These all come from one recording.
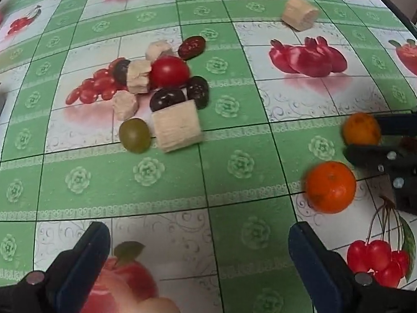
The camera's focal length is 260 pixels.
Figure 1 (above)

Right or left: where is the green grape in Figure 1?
left
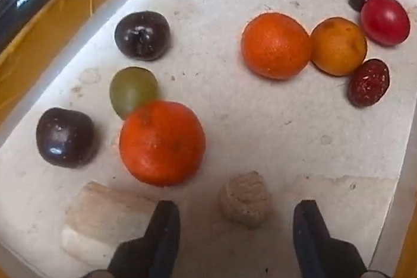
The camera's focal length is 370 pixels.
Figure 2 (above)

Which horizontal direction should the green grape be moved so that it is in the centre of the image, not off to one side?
right
